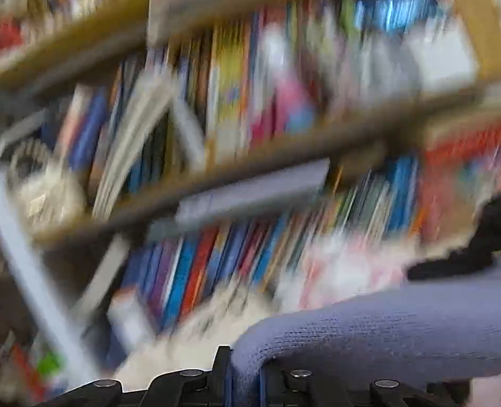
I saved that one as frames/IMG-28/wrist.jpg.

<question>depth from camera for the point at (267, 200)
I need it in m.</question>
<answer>0.582</answer>
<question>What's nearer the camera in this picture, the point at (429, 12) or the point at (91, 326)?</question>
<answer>point at (429, 12)</answer>
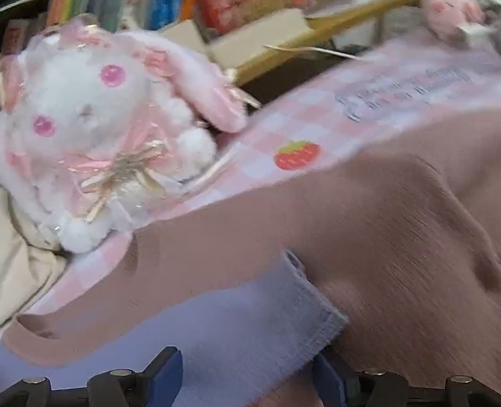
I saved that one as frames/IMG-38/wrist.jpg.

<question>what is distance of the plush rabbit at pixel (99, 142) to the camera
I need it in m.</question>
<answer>0.281</answer>
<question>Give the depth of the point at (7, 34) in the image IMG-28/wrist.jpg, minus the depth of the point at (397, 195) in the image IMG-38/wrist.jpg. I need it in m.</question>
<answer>0.380</answer>
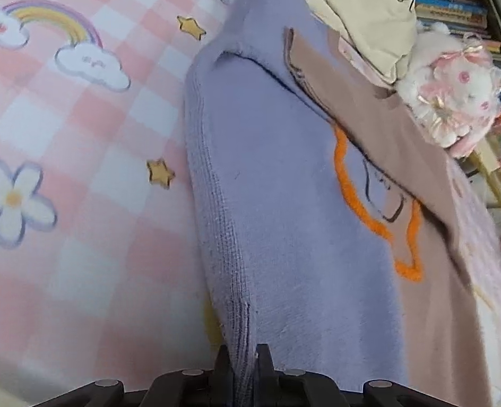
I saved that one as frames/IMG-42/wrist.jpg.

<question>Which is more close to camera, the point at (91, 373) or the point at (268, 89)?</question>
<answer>point at (91, 373)</answer>
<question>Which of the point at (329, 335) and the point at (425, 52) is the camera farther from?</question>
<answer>point at (425, 52)</answer>
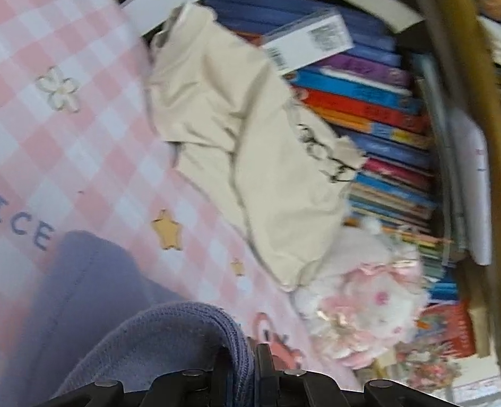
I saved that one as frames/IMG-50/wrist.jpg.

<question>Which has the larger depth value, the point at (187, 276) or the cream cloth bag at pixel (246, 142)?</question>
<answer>cream cloth bag at pixel (246, 142)</answer>
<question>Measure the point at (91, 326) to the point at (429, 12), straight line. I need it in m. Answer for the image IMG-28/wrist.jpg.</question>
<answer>0.768</answer>
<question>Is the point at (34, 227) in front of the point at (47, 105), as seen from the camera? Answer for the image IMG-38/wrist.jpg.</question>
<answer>nope</answer>
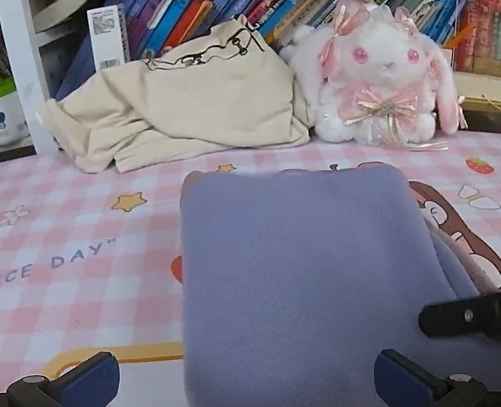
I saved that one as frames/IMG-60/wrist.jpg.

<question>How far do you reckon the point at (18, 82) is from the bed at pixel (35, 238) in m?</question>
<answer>0.256</answer>
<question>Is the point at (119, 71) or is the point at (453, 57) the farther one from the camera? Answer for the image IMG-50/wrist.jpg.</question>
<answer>point at (453, 57)</answer>
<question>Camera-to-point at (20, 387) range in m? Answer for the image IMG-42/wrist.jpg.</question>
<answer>0.108</answer>
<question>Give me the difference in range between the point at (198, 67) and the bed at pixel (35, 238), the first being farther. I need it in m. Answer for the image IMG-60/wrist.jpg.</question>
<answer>0.144</answer>
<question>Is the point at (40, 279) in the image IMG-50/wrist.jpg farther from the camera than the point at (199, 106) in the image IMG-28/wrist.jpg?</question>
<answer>nope</answer>
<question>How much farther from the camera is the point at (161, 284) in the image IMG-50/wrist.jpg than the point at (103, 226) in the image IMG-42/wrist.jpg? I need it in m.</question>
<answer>0.122</answer>
